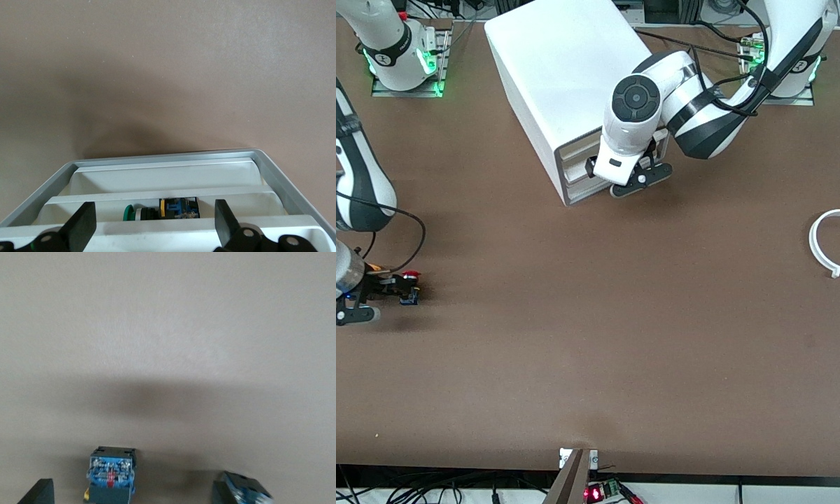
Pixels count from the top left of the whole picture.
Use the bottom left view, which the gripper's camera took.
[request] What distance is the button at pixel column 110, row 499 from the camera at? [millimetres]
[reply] Depth: 203 mm.
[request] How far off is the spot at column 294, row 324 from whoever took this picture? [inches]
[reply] Around 9.0 in.
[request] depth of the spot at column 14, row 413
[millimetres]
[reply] It's roughly 226 mm from the lens.
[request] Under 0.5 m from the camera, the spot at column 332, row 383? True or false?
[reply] True.
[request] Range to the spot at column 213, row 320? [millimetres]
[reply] Around 227 mm.
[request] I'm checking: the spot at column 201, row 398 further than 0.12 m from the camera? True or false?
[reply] True.
